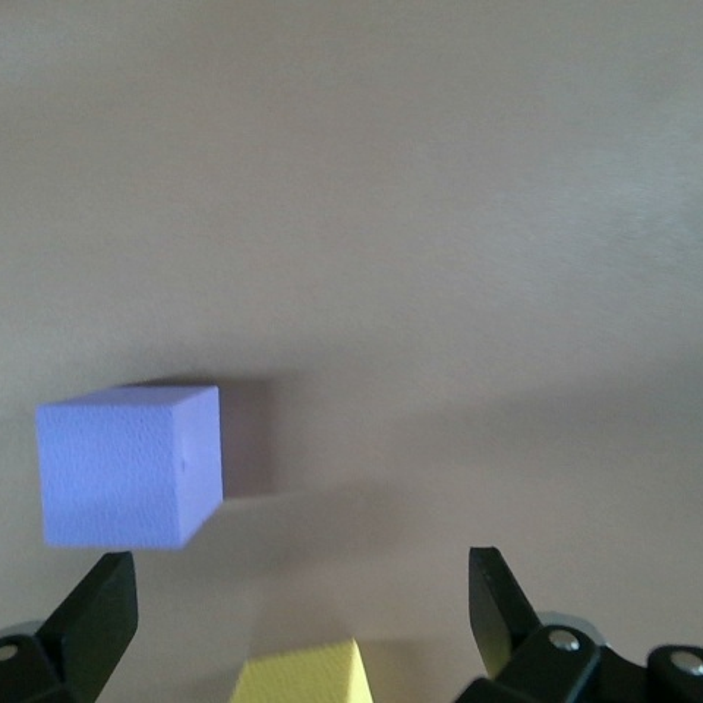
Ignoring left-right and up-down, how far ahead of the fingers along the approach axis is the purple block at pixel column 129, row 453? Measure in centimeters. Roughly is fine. 7 cm along the approach axis.
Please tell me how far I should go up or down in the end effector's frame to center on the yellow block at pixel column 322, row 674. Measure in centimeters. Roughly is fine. It's 11 cm down in the gripper's frame.
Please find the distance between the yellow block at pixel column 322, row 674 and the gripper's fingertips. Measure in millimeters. That's about 143 mm.
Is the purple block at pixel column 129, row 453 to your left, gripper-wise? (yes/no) Yes.
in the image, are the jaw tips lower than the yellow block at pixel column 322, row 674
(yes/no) No.
